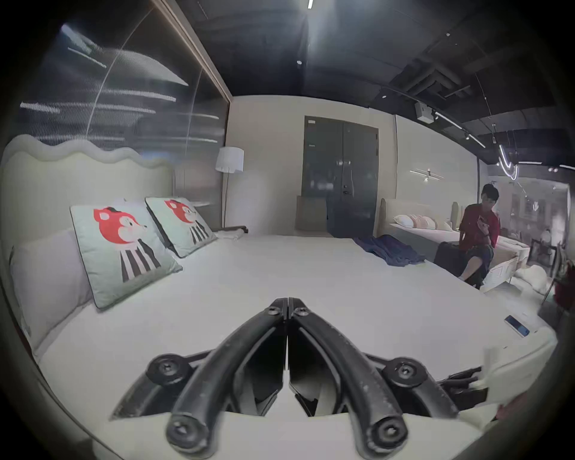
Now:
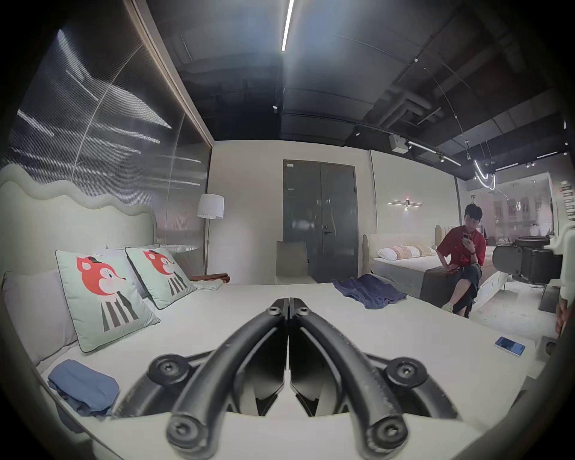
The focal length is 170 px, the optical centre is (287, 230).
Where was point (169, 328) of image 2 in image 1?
[193, 275]
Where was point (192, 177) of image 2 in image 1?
[209, 133]
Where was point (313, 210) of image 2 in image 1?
[332, 171]
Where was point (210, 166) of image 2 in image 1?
[227, 122]
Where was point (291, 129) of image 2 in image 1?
[314, 85]
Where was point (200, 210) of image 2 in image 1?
[219, 163]
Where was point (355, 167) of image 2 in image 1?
[378, 129]
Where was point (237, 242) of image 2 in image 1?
[255, 196]
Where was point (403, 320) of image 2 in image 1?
[424, 280]
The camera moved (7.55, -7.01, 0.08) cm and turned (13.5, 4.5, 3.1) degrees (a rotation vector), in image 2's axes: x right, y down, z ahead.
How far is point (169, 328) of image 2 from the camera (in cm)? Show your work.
Same point in image 1: (193, 275)
Lens distortion: too large to triangulate
Depth: about 51.7 cm
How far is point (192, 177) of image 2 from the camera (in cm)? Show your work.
Same point in image 1: (209, 133)
Lens distortion: too large to triangulate
Depth: about 222.1 cm
